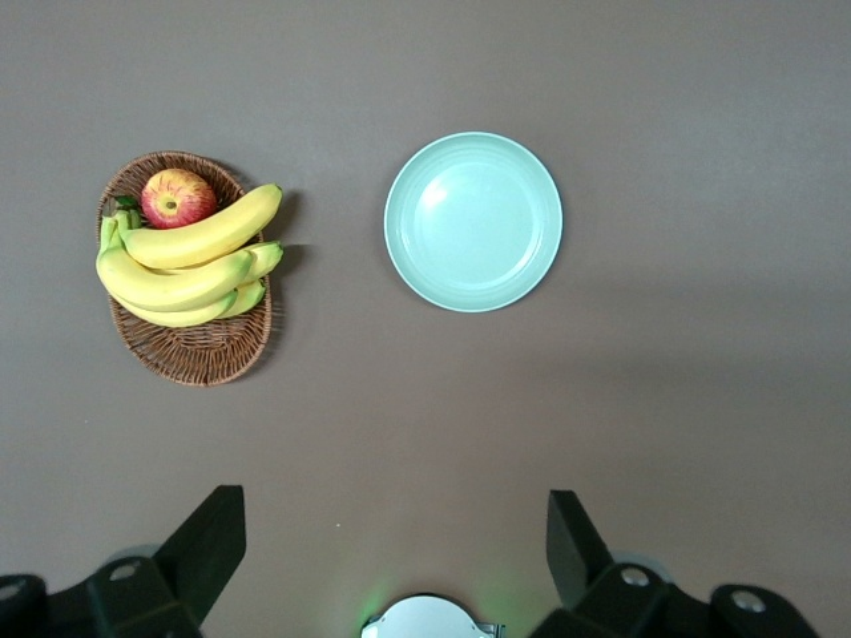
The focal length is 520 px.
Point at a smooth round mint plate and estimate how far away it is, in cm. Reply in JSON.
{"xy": [474, 205], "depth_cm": 58.9}
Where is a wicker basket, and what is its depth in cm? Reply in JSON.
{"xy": [205, 355], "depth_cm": 65.2}
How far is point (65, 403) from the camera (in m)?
0.70
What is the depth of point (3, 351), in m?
0.69
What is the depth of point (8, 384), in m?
0.70
